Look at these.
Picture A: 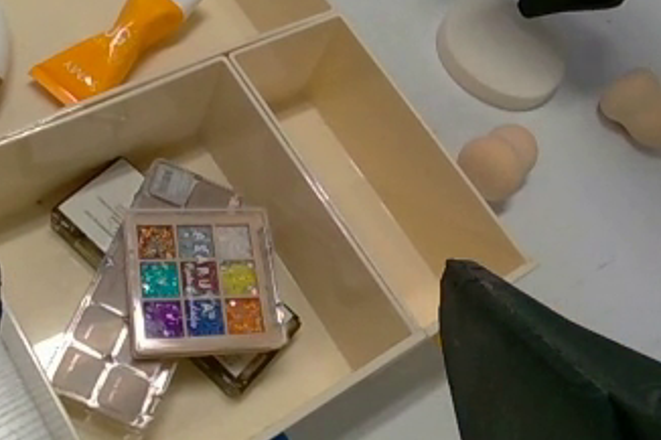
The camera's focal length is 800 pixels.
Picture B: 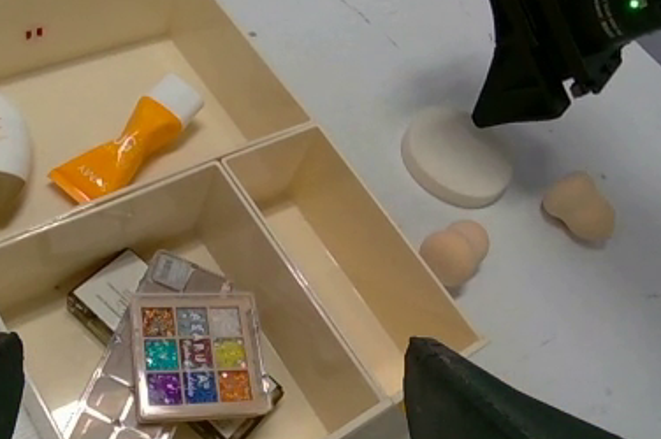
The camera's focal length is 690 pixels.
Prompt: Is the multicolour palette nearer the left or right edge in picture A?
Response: left

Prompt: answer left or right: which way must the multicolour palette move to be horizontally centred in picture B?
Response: right

